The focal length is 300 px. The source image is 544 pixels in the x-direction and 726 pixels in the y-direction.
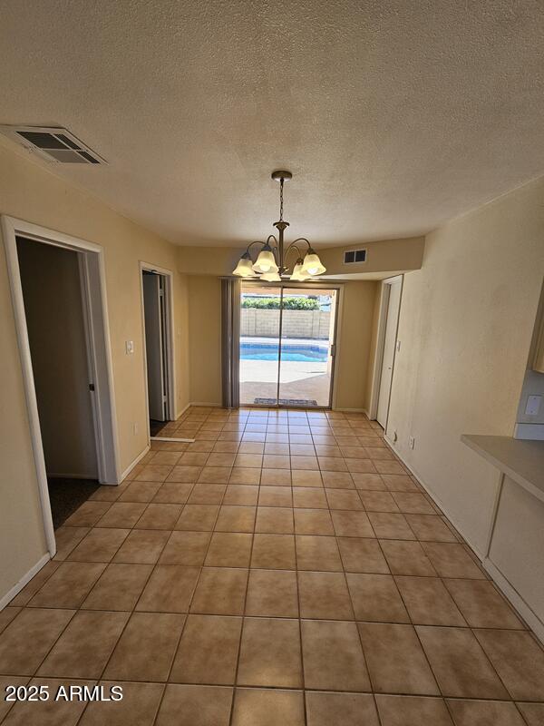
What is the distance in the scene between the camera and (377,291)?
15.7 feet

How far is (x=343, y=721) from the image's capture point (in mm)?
1279

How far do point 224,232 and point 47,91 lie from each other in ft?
7.61

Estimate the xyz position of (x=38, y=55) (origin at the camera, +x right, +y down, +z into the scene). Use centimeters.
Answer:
(-78, -103, 101)

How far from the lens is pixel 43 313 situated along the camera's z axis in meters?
2.64

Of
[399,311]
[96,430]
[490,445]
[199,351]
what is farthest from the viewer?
[199,351]

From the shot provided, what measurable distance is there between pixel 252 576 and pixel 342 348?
3.72m

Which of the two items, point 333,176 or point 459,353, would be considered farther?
point 459,353

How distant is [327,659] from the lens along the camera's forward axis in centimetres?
150

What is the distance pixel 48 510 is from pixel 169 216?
2.54 metres

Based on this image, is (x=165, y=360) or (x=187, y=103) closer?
(x=187, y=103)

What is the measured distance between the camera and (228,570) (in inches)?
78.3

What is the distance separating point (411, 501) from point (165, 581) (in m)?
2.15

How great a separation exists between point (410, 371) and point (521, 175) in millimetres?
2072

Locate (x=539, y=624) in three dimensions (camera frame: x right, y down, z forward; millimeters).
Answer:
(1454, 1419, 1636)

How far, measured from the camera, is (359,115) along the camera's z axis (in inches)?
50.1

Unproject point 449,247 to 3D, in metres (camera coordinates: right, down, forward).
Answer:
(1.61, -1.05, 2.75)

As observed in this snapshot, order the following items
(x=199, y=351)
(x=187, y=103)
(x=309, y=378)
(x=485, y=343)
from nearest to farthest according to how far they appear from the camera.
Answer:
(x=187, y=103) < (x=485, y=343) < (x=199, y=351) < (x=309, y=378)

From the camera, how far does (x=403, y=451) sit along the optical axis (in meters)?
3.51

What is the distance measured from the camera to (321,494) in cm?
284

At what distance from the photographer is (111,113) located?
4.28 feet

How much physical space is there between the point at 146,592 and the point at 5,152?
259 centimetres

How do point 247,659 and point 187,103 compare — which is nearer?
point 187,103
